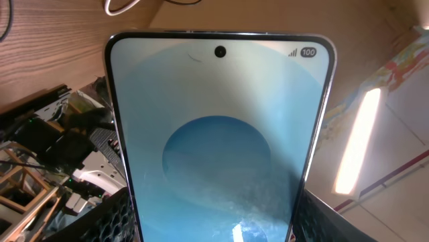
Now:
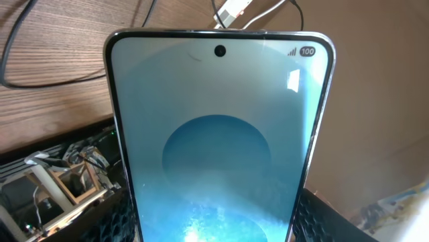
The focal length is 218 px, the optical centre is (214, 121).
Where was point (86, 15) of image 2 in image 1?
out of view
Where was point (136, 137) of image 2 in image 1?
moved
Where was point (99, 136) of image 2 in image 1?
[13, 128]
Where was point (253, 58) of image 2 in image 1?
moved
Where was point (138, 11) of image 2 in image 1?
out of view
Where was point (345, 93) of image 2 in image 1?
hidden
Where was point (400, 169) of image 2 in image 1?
hidden
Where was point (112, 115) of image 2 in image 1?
[23, 101]
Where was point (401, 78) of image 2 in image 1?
[314, 12]
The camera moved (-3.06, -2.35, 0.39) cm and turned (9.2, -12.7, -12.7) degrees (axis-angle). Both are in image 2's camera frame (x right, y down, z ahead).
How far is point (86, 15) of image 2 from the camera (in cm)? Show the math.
Match in image 1: out of view, so can't triangulate
Depth ≈ 23.6 cm
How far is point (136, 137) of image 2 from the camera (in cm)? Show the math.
Match in image 1: it moved, so can't triangulate
Depth ≈ 7.8 cm
